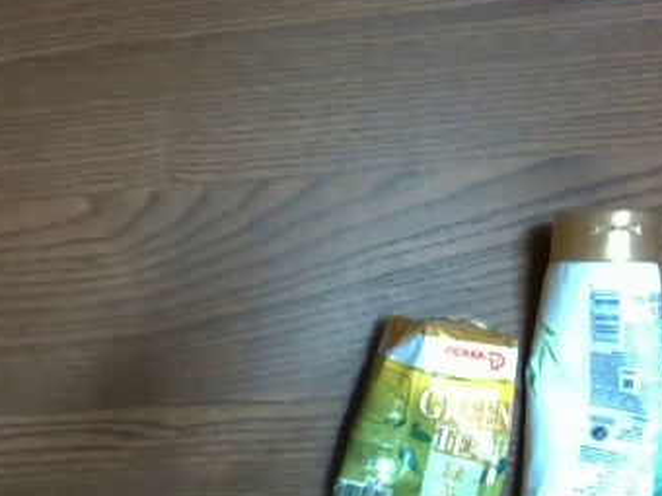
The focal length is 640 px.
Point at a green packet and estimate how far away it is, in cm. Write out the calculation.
Location: (417, 491)
Edge pixels: (353, 429), (505, 473)
Span in pixels = √((505 - 353)² + (473 - 429)²) = 158 px
Real span ≈ 7.5 cm
Depth = focal length · real span / span in pixels = 640 · 7.5 / 158 = 30.4 cm
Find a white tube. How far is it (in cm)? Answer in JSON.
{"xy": [594, 362], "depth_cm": 30.7}
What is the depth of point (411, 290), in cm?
35.2
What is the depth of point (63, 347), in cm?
36.2
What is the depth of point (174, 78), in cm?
36.6
